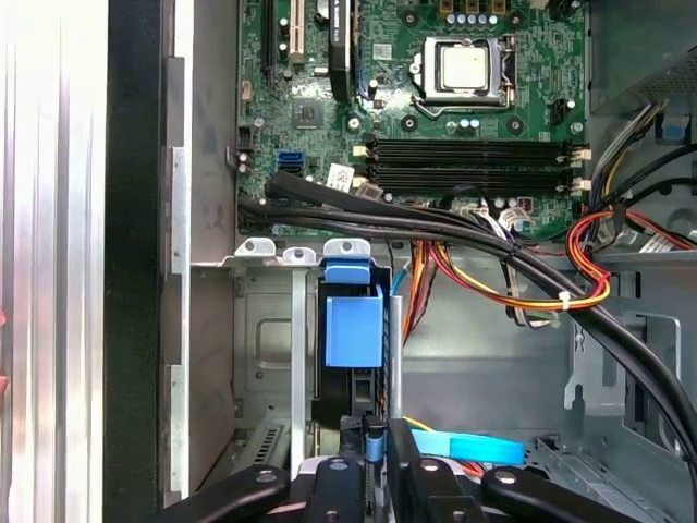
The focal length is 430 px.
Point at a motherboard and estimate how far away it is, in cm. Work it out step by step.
Position in the image: (390, 100)
Edges: (240, 111), (584, 118)
Size in the image = √((584 - 240)² + (118 - 111)²) = 344 px
Real size ≈ 24.3 cm
Distance = focal length · real size / size in the image = 430 · 24.3 / 344 = 30.4 cm
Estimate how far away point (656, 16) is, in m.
0.246
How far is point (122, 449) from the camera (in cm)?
14.3
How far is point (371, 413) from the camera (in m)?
0.166
